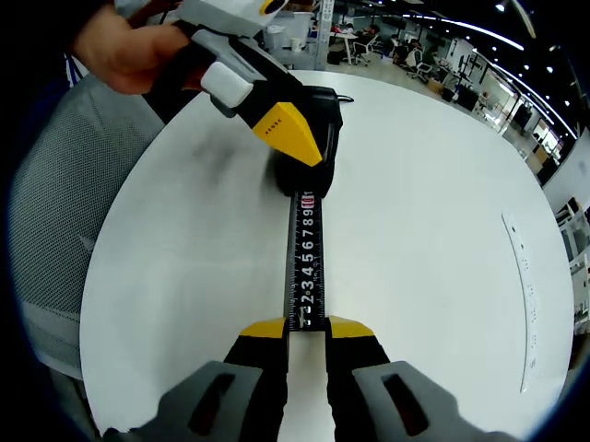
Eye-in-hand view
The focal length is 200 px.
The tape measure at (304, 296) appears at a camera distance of 12.1 centimeters.
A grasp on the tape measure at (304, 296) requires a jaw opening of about 2.5 centimeters.
